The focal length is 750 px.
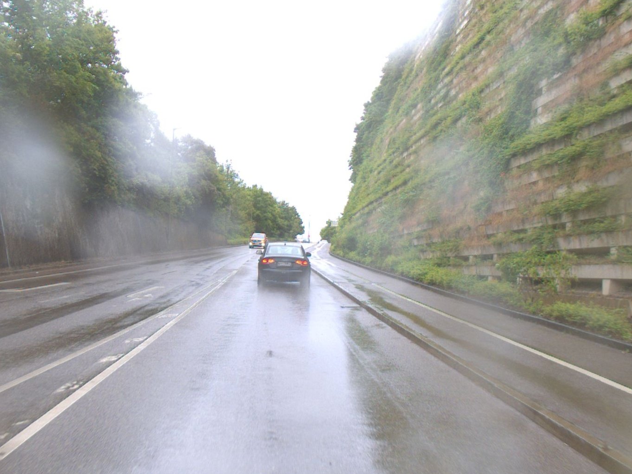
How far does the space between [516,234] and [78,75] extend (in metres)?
21.0

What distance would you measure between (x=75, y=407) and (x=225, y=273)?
23.6 m

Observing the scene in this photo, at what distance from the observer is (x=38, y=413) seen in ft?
21.1

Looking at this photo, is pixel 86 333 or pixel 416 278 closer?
pixel 86 333

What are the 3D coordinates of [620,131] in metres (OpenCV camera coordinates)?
(6.09, -2.02, 15.25)

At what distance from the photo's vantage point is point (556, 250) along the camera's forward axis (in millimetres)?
17656

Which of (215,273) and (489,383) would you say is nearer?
(489,383)

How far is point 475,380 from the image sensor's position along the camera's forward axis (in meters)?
8.65

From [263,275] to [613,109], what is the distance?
11.8 m

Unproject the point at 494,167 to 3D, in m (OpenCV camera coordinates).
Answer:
(5.29, -1.98, 22.52)

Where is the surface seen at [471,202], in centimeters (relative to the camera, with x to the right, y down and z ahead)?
(517, -108, 2515)

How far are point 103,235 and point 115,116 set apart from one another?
6218 mm

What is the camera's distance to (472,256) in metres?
23.6

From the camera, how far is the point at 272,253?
23902mm

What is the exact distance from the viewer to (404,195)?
3563cm

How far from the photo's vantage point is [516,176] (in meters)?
21.1

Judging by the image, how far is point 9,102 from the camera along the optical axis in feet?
94.8

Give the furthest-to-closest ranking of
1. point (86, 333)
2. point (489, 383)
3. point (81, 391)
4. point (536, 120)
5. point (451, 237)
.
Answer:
point (451, 237) > point (536, 120) > point (86, 333) > point (489, 383) > point (81, 391)

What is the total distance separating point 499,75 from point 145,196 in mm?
24503

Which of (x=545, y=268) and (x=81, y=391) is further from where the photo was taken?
(x=545, y=268)

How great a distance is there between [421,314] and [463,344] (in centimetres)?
414

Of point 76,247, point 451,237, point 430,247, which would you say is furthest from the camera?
point 76,247

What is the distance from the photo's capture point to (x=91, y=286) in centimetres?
2137
